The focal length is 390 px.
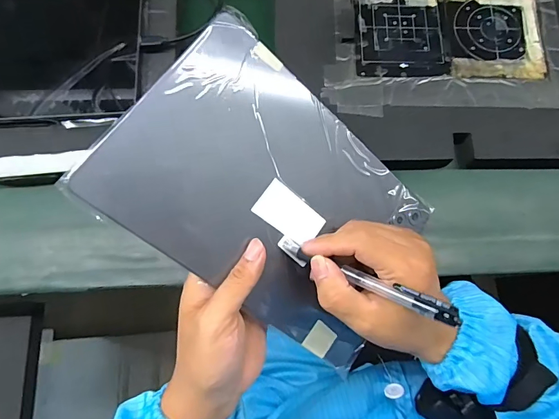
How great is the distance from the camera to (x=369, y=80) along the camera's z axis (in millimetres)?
402

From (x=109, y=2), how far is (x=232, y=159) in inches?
10.49

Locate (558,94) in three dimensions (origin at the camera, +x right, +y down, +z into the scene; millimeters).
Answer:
(303, -125, 389)

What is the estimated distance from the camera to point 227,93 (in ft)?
0.947

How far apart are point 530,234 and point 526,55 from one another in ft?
0.655

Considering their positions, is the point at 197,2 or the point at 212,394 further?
the point at 197,2

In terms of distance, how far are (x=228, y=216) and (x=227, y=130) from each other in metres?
0.065

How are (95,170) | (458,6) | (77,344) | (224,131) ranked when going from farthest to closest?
(77,344) → (458,6) → (224,131) → (95,170)

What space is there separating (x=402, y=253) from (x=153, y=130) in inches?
7.53

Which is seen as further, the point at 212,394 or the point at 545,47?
the point at 545,47

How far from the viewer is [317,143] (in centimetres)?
31.3

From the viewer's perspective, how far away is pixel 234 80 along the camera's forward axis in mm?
289

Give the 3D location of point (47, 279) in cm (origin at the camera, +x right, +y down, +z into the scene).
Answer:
(-22.2, 6.6, 39.5)

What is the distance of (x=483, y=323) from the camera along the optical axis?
0.968 feet

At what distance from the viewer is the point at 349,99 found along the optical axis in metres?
0.398

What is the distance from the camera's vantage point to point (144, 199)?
273 mm

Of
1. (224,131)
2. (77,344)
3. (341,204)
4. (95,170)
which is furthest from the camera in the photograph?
(77,344)

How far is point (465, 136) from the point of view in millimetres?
387

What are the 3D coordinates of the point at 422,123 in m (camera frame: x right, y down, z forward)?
(0.151, -0.091, 0.392)

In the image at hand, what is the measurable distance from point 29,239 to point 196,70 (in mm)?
267

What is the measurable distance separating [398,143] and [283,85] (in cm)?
15.7

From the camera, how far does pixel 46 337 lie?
51.1cm
